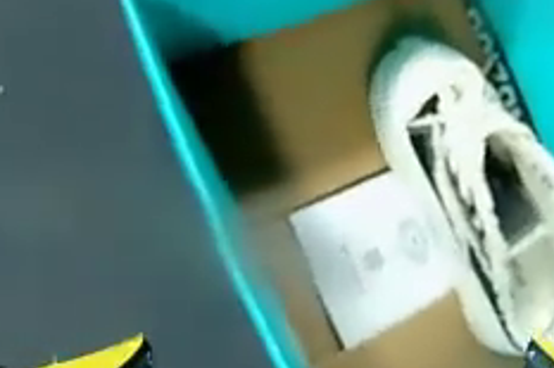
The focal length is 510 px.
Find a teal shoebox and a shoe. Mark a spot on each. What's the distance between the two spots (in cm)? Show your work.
Teal shoebox: at (265, 24), depth: about 36.1 cm
Shoe: at (510, 202), depth: about 35.4 cm
Difference in the image plane: about 22.3 cm
Depth difference = 36.1 - 35.4 = 0.7 cm
Straight-line distance = sqrt(difference in the image plane^2 + depth difference^2) = sqrt(22.3^2 + 0.7^2) = 22.3 cm
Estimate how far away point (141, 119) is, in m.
0.358
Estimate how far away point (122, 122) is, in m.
0.354
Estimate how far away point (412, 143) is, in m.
0.365
